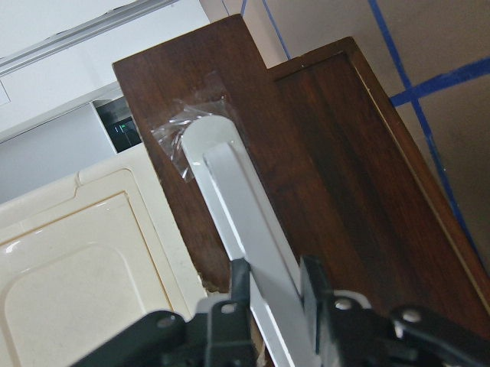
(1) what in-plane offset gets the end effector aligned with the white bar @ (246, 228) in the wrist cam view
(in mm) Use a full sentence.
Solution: Aiming the tool tip at the white bar @ (246, 228) without moving forward requires 13 millimetres left and 20 millimetres up.
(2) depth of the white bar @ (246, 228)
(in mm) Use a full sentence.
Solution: Measured from the camera, the white bar @ (246, 228) is 152 millimetres away.
